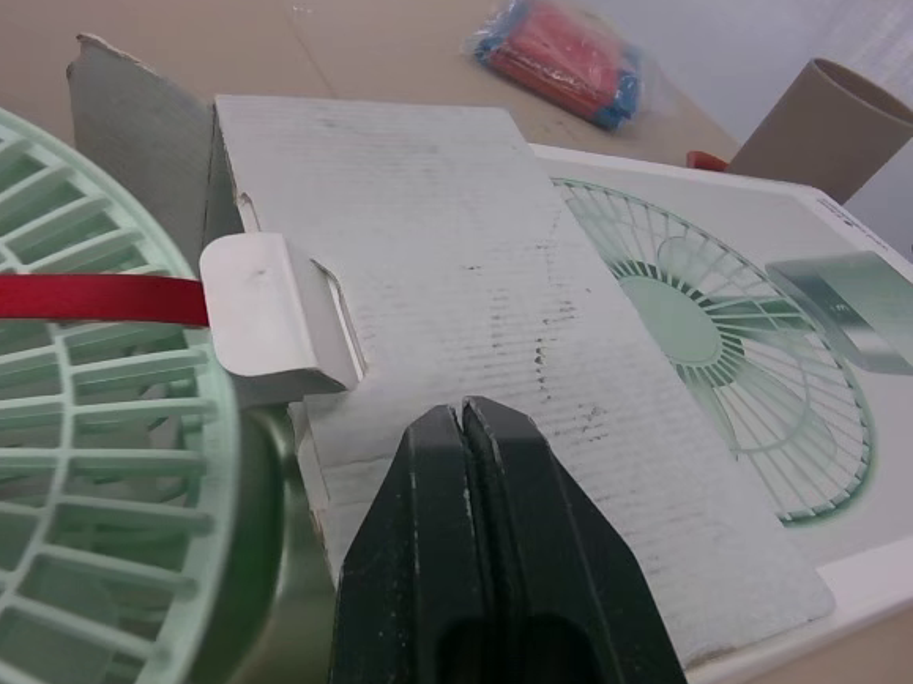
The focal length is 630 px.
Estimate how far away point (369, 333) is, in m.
0.120
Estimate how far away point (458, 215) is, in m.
0.147
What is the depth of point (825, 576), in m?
0.120
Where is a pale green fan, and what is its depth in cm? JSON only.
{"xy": [781, 399], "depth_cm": 15.2}
